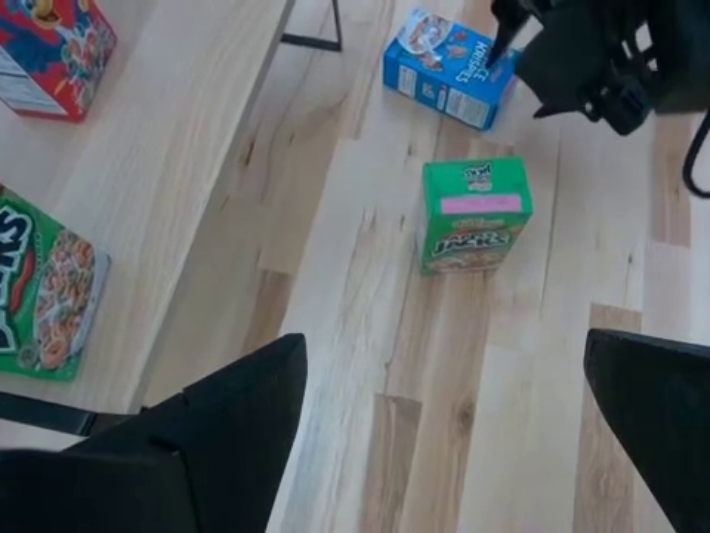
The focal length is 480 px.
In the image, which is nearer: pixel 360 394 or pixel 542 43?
pixel 542 43

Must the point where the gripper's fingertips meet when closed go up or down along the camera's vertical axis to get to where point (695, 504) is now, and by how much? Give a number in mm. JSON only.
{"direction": "down", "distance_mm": 17}

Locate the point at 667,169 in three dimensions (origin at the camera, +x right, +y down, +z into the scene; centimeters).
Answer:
(31.5, -9.8, 45.3)

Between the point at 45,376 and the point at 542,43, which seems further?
the point at 542,43

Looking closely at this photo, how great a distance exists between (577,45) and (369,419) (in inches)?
12.57

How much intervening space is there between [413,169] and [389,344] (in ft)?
0.57

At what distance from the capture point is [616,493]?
1.175ft

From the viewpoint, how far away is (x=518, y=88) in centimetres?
49.6

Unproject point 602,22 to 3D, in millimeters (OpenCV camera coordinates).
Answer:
(163, -161, 300)

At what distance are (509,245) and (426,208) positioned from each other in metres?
0.08

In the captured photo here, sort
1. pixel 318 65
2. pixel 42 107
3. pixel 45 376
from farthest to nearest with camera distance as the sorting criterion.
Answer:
pixel 318 65, pixel 42 107, pixel 45 376

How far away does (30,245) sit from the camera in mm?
227

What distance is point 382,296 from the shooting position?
0.43 meters

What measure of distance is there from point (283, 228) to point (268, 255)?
29mm

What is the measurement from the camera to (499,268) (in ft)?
1.41

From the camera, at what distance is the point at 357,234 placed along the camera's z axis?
44.8cm

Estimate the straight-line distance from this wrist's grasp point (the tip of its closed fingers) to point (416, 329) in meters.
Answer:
0.31

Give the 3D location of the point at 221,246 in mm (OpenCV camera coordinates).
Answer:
(-121, -18, 451)

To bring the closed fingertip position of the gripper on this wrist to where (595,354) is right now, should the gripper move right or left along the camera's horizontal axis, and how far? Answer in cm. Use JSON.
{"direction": "right", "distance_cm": 3.1}

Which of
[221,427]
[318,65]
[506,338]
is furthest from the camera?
[318,65]

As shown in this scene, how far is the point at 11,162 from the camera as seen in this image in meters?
0.32

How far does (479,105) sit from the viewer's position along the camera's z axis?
440 mm

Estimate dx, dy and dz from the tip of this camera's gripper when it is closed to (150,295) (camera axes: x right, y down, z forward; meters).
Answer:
(-0.135, -0.004, 0.171)

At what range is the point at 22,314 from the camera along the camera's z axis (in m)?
0.23

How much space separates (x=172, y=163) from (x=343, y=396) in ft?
0.72

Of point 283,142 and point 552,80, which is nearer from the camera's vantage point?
point 552,80

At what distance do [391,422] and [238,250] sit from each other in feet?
0.67
